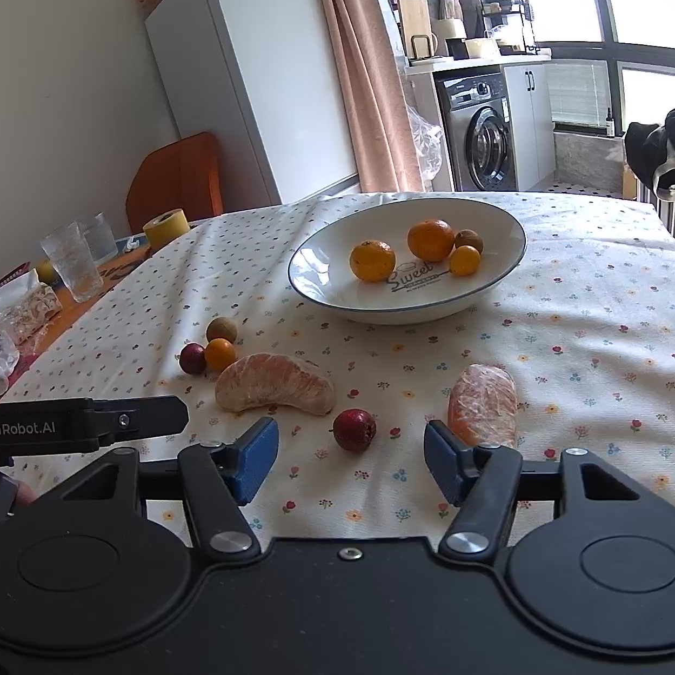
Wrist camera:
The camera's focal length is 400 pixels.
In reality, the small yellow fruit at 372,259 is 4.1 centimetres wide.
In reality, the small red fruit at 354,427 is 2.4 centimetres wide.
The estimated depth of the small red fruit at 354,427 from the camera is 21.8 centimetres.
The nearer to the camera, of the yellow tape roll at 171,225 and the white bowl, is the white bowl.
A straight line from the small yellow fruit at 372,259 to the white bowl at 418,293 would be 4.9 centimetres long.
